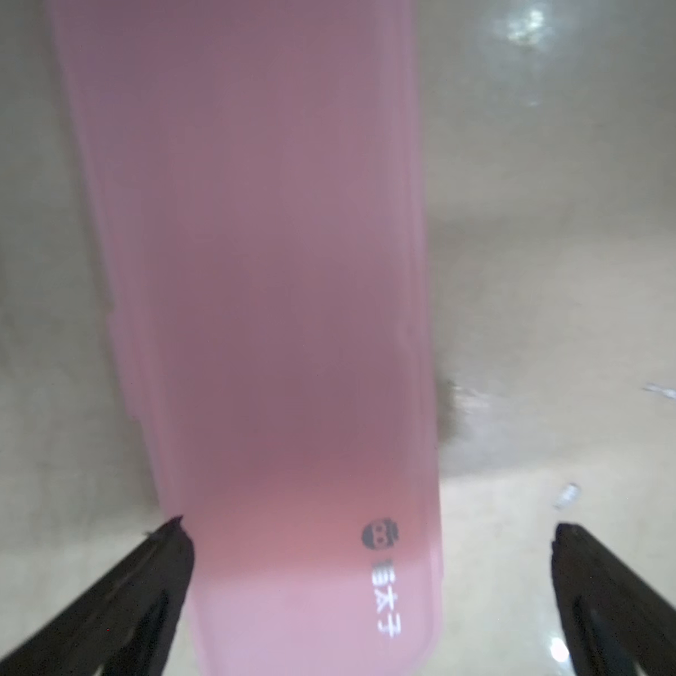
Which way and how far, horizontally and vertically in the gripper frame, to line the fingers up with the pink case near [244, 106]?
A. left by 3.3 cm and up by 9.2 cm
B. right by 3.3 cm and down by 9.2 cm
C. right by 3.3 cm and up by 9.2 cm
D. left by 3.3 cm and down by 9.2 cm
A
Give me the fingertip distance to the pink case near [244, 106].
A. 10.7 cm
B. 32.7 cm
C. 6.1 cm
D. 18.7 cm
A
